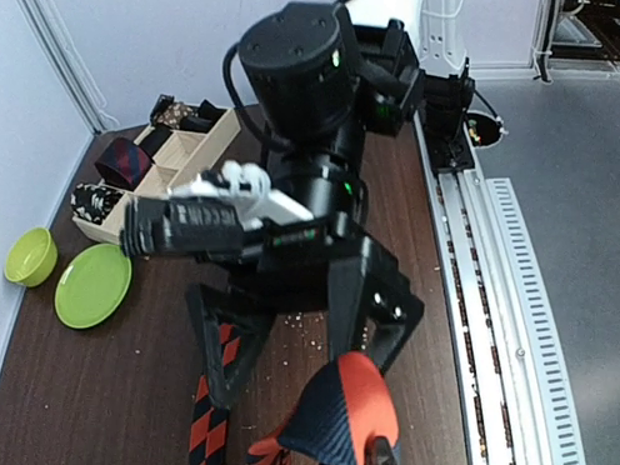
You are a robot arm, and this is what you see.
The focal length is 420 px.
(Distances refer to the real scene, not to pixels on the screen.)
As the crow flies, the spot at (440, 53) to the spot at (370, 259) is 0.432 m.
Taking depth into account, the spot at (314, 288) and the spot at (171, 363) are 0.362 m apart.
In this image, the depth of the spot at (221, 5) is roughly 0.721 m.
